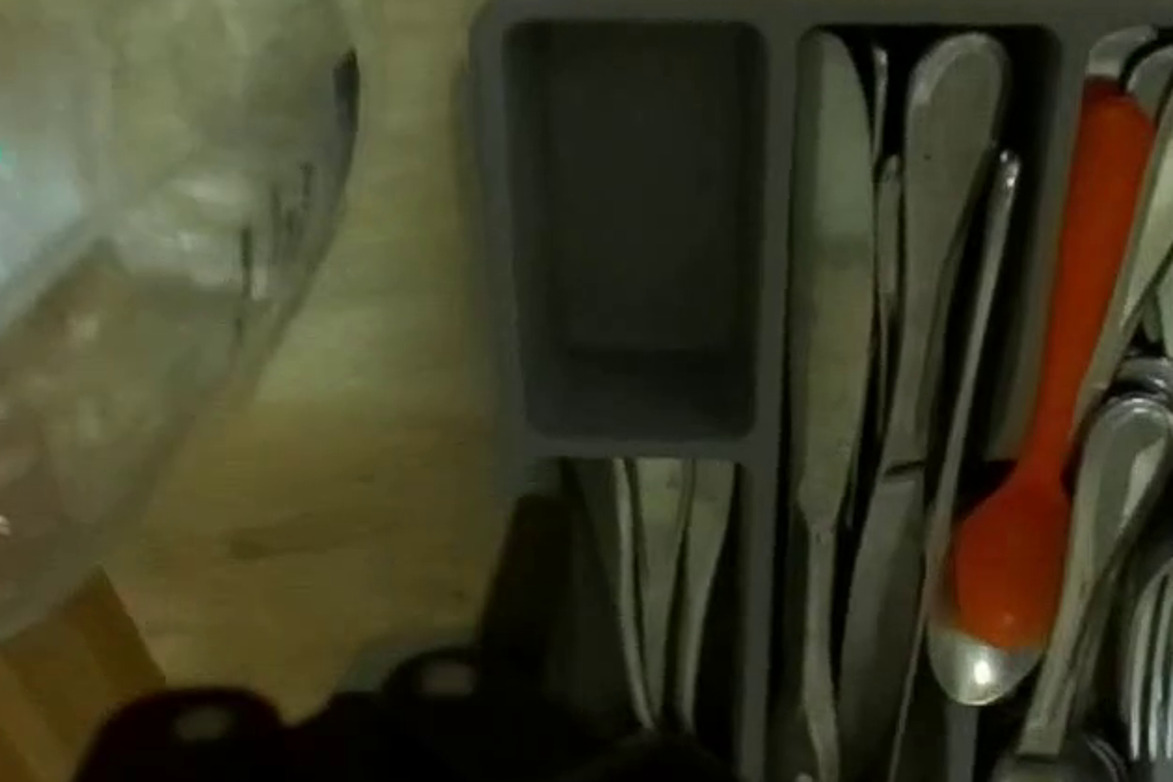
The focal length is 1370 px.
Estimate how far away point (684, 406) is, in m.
0.366
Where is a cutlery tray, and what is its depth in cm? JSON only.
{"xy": [626, 79], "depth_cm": 34.5}
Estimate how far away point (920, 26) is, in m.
0.303
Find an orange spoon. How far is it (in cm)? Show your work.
Position in the image: (1015, 529)
Edge pixels: (990, 646), (1107, 84)
Size in the image = √((1107 − 990)² + (646 − 84)²) = 574 px
Actual size ≈ 15.8 cm
Distance = focal length × actual size ÷ size in the image = 1370 × 15.8 ÷ 574 = 37.7 cm
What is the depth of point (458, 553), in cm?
42.7
